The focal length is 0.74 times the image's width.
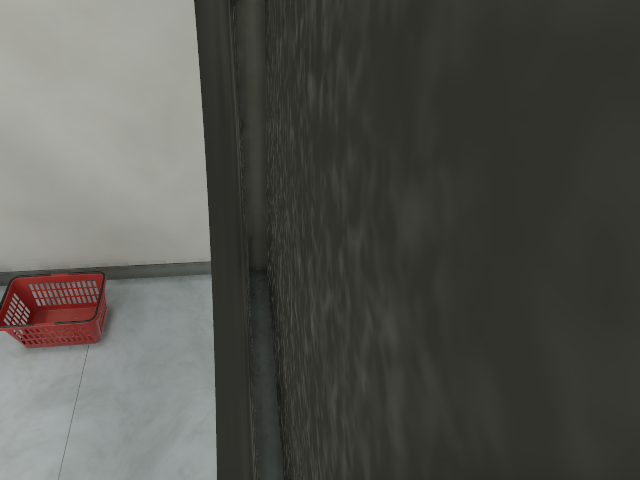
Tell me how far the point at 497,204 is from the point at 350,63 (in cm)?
28.3

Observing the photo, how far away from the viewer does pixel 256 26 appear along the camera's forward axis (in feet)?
5.70

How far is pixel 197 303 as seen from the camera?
2508mm

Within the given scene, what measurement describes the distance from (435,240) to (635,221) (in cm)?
13.2

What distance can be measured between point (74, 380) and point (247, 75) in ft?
5.11

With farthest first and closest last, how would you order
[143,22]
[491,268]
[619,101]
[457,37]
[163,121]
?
[163,121]
[143,22]
[457,37]
[491,268]
[619,101]

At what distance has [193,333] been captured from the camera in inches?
93.66

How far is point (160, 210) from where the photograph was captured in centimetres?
229.0

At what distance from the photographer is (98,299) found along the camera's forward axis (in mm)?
2193

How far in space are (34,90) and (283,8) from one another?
126.1 cm

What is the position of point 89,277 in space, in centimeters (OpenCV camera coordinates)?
(-112.1, 18.2, 231.3)

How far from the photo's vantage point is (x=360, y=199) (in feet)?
1.36

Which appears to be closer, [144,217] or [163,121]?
[163,121]

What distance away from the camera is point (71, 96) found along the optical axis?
5.996 ft

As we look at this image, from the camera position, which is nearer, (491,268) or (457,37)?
(491,268)

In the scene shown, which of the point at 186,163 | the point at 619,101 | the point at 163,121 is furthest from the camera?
the point at 186,163

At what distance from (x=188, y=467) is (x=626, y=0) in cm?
215.7

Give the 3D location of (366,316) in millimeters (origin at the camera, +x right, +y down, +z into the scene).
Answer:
(40, 66, 412)

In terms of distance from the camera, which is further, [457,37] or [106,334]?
[106,334]

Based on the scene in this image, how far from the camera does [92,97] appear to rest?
184.2 cm

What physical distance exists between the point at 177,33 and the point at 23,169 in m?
0.93

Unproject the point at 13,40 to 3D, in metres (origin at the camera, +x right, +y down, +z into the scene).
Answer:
(-1.068, -0.695, 1.656)

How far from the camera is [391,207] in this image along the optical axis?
1.072ft
